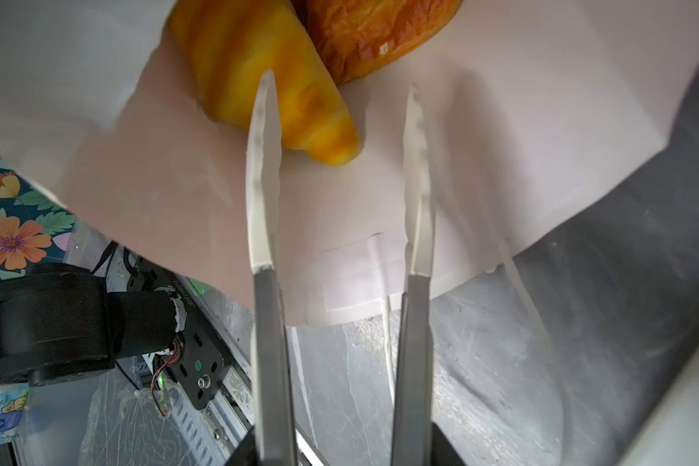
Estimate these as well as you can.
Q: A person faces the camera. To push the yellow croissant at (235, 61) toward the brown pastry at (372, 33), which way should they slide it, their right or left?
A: Left
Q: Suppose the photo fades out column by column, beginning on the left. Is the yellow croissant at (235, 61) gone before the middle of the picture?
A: Yes
